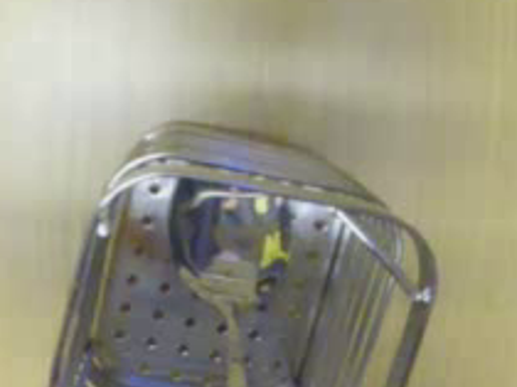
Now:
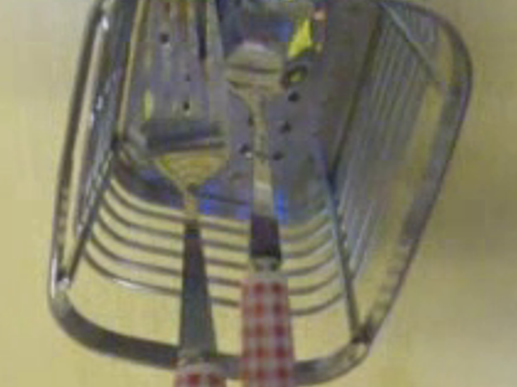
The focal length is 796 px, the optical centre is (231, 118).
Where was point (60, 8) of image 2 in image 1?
[38, 211]
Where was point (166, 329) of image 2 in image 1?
out of view
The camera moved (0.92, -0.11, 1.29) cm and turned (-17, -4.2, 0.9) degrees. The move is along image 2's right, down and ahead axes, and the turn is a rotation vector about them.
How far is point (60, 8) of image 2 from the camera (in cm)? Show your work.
Match in image 1: (38, 211)
Lens distortion: too large to triangulate
Estimated depth ≈ 24.6 cm
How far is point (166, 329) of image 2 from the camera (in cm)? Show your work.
Match in image 1: out of view, so can't triangulate
Estimated depth ≈ 29.5 cm
